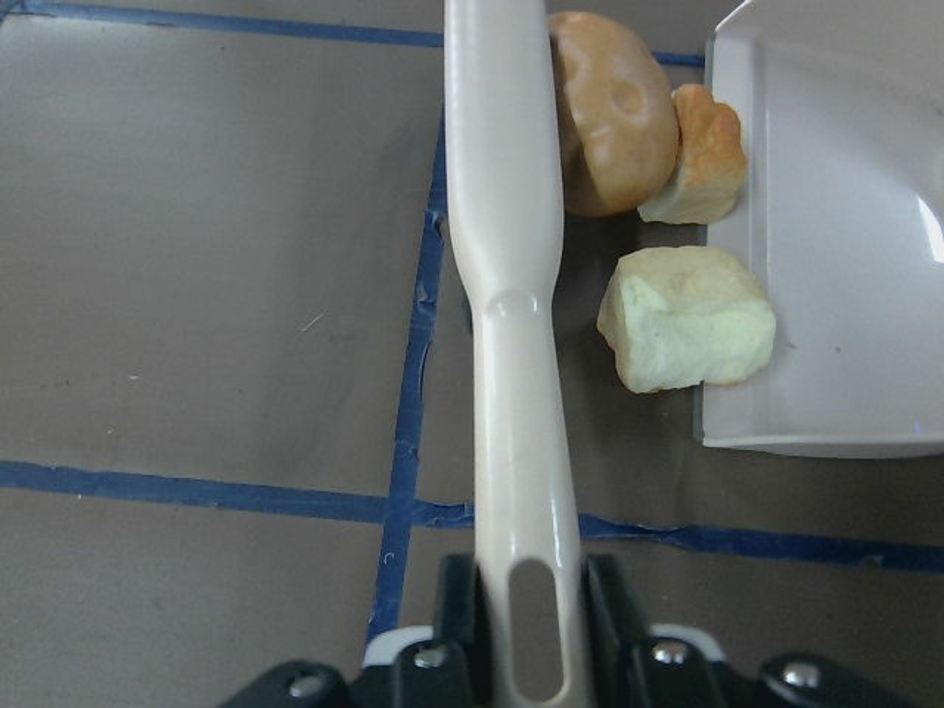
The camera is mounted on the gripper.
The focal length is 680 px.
If the arm carries something sideways from the beige brush @ (509, 370) to the orange chunk @ (707, 148), which direction does it move across the picture, right or left? Answer: right
For a time-of-flight sensor at the lens, would the beige brush @ (509, 370) or the beige dustpan @ (841, 221) return its echo later? Answer the beige dustpan @ (841, 221) or the beige brush @ (509, 370). Answer: the beige dustpan
Rotate this picture by 180°. Which side is the pale yellow chunk @ (686, 316) on relative to the beige brush @ (509, 370), right or left? Answer: left
To drag a cursor across this photo from the pale yellow chunk @ (686, 316) to the beige dustpan @ (841, 221), which way would you move the mouse, left or right? Answer: right
Suppose the orange chunk @ (707, 148) and a cup placed at the exact middle of the image trade positions. Which way does the cup travel, right or left? Answer: right
